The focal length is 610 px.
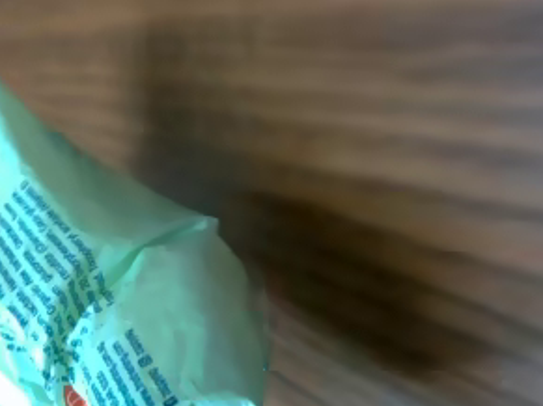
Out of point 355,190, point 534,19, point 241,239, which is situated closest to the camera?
point 534,19

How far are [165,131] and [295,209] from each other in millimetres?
46

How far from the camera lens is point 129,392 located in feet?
0.25

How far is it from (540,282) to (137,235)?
0.06 metres

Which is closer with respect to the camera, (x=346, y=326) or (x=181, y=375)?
(x=181, y=375)

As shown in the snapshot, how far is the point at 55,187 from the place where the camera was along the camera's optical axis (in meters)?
0.10

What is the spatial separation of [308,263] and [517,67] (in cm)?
5.6

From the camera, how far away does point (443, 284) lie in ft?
0.39

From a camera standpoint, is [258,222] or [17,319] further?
[258,222]

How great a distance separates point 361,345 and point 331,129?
4.5 cm

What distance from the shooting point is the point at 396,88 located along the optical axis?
0.12 metres

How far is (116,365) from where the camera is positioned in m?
0.08

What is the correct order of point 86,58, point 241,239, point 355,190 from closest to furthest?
point 355,190, point 241,239, point 86,58

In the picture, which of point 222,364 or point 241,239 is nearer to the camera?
point 222,364

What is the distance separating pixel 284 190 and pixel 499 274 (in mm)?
46

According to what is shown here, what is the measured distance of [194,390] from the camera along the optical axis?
77mm

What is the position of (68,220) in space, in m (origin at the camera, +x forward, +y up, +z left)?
(0.091, -0.003, 0.032)

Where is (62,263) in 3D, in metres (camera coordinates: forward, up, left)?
(0.088, -0.009, 0.032)

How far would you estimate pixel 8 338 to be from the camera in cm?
8.8

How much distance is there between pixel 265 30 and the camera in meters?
0.13

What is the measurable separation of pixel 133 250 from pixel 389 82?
0.06 metres

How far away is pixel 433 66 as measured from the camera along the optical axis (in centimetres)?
11.1

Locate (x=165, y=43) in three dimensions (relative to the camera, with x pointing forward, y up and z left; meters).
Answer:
(0.154, 0.041, 0.027)
